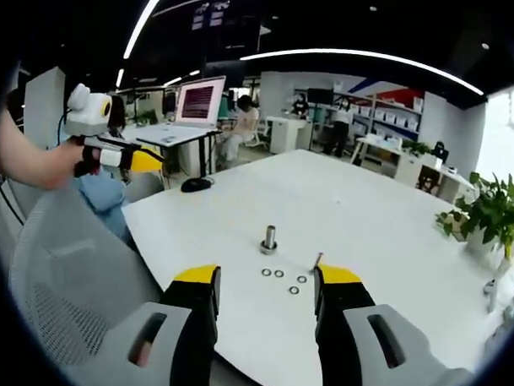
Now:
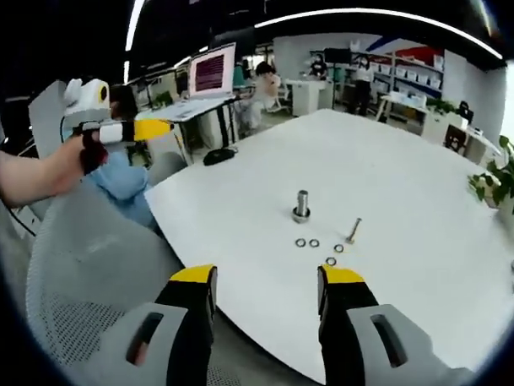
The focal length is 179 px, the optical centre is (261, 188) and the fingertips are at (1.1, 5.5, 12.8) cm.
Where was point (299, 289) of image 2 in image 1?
[265, 316]
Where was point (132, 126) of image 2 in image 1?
[130, 157]
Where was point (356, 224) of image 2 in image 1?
[318, 258]
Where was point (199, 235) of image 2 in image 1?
[173, 255]
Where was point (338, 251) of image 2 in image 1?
[300, 281]
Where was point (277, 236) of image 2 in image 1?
[245, 265]
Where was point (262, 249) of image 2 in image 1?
[231, 275]
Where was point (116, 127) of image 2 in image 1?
[117, 154]
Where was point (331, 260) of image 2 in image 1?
[294, 289]
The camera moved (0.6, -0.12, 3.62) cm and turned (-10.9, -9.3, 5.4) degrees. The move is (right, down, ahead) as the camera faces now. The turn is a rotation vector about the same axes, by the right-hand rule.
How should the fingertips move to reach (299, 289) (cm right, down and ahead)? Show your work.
Same point in image 1: (265, 316)
Lens distortion: too large to triangulate
Depth ≈ 23.6 cm
Right of the camera ≈ 5.7 cm
Down from the camera ≈ 15.3 cm
Offset = (right, down, depth) − fingertips = (5.7, 15.3, 23.6) − (1.1, 5.5, 12.8) = (4.6, 9.8, 10.8) cm
If I closed now, would that point be between the fingertips? no
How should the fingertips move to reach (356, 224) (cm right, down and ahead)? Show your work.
Same point in image 1: (318, 258)
Lens distortion: too large to triangulate
Depth ≈ 26.3 cm
Right of the camera ≈ 15.7 cm
Down from the camera ≈ 6.0 cm
Offset = (right, down, depth) − fingertips = (15.7, 6.0, 26.3) − (1.1, 5.5, 12.8) = (14.6, 0.5, 13.5) cm
If I closed now, would that point be between the fingertips? no
